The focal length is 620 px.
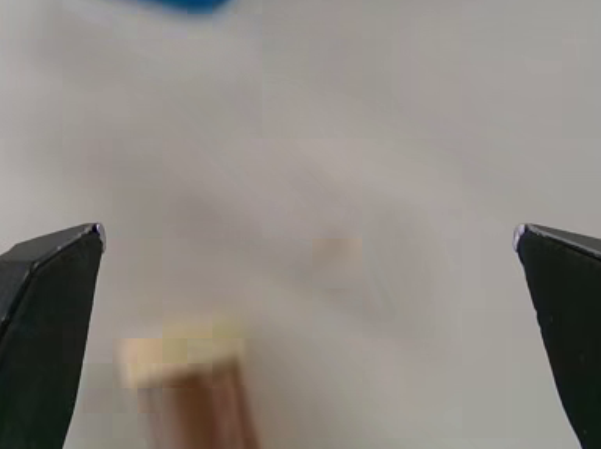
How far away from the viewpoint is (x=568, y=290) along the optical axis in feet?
0.30

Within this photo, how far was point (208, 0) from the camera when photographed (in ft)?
0.70

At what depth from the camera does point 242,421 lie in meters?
0.17

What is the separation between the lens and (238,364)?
0.17 m

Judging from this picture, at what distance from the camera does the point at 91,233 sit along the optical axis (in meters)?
0.10

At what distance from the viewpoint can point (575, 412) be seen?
0.09 meters

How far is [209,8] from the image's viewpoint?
0.22 metres
